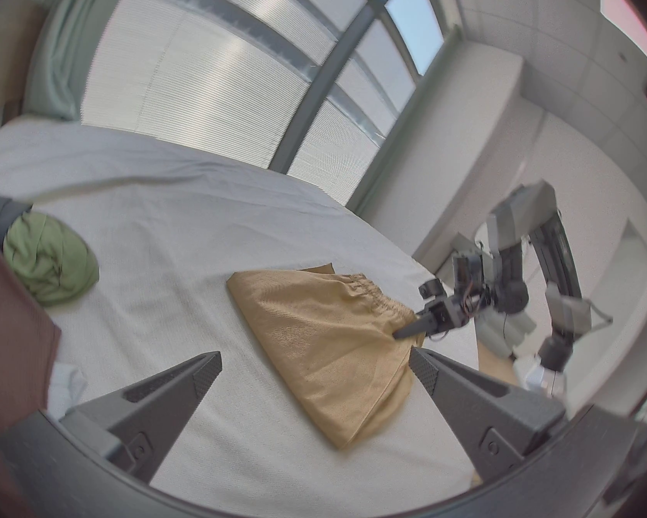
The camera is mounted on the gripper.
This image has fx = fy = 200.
<question>Which is nearest the camera out of the spot at pixel (292, 214) and the spot at pixel (375, 142)?
A. the spot at pixel (292, 214)
B. the spot at pixel (375, 142)</question>
<answer>A</answer>
<question>Range to the spot at pixel (416, 320)?
A. 30 cm
B. 51 cm</question>
<answer>A</answer>
<question>How far back is the spot at pixel (235, 251) relative to the spot at pixel (251, 381), as seen by the camera?
A. 8 cm
B. 16 cm</question>
<answer>B</answer>
<question>From where this photo was taken, how far away is the spot at pixel (474, 271)?
A. 82 cm
B. 29 cm
C. 18 cm
D. 49 cm</question>
<answer>B</answer>
<question>What is the direct line distance between the spot at pixel (375, 142) and the spot at pixel (251, 381)?
A. 454 cm
B. 216 cm</question>
<answer>B</answer>
<question>Find the depth of the spot at pixel (467, 212).
A. 216 cm
B. 455 cm</question>
<answer>A</answer>
